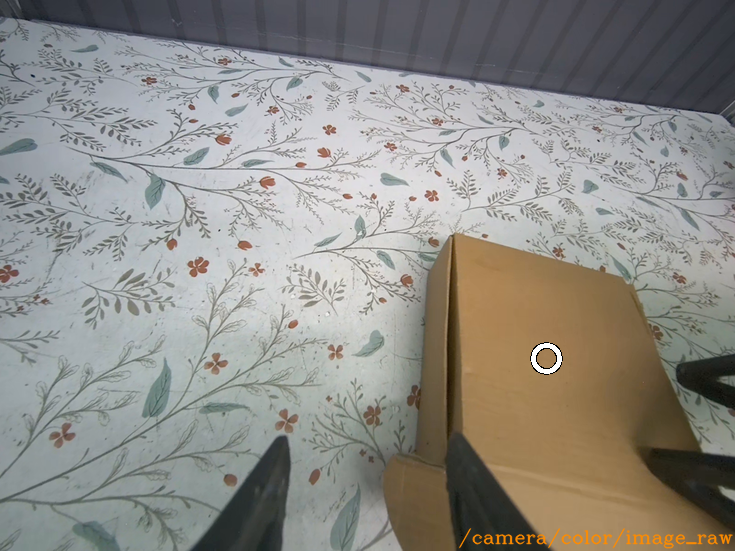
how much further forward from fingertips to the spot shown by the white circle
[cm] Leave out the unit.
8.5

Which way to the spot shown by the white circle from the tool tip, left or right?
right

